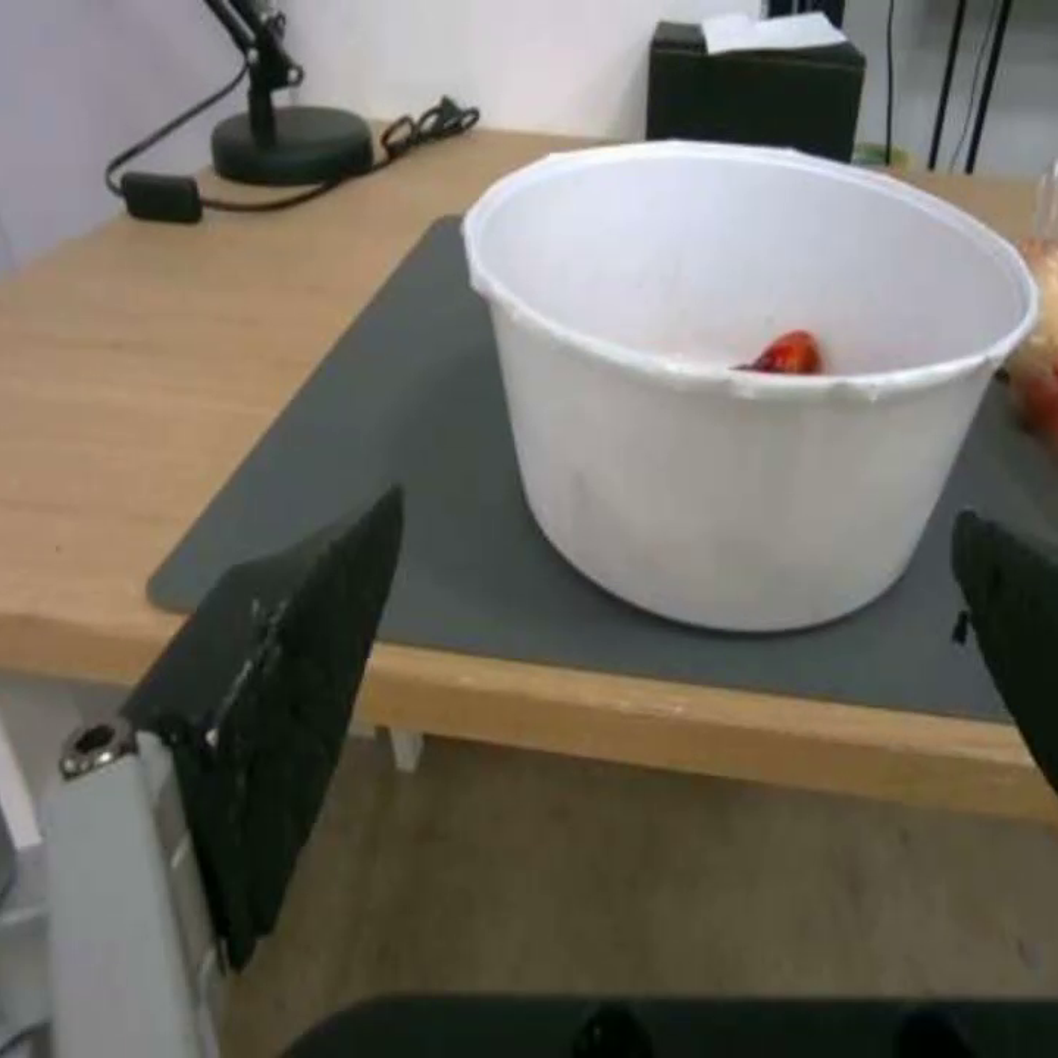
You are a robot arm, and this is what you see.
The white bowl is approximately 20.1 cm in width.
